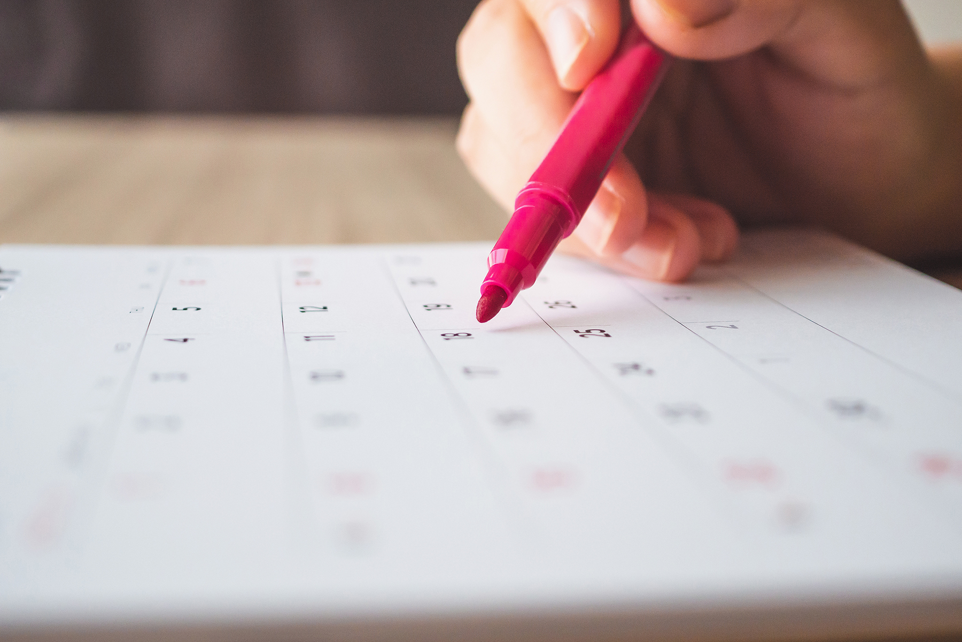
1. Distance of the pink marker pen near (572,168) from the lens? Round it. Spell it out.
Twenty-two centimetres.
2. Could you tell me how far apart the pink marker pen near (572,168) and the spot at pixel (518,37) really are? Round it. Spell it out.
Five centimetres.
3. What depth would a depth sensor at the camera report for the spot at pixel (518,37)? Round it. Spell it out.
Twenty-six centimetres.
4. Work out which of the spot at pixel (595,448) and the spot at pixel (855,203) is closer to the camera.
The spot at pixel (595,448).
